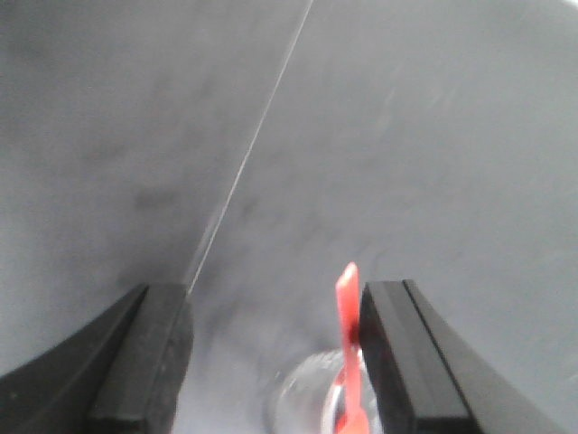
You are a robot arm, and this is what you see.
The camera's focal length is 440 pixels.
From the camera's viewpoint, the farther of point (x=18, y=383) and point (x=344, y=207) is point (x=344, y=207).
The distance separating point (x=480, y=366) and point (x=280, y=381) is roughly 5.5 in.
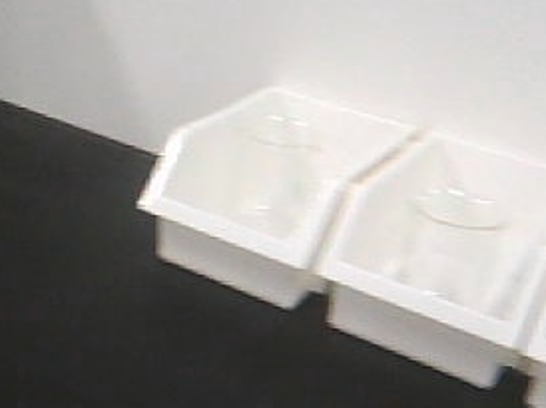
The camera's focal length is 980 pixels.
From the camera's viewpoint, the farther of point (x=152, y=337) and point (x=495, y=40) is point (x=495, y=40).
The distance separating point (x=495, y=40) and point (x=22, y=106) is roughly 21.5 in.
